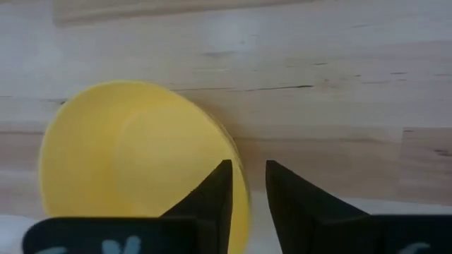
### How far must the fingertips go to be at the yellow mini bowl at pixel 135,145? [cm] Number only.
8.1

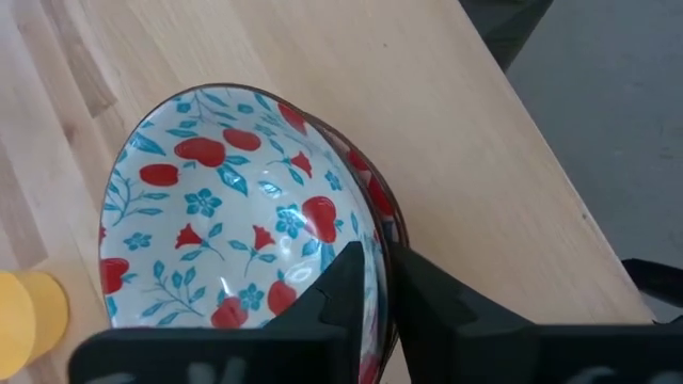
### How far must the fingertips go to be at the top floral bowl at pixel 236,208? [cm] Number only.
6.8

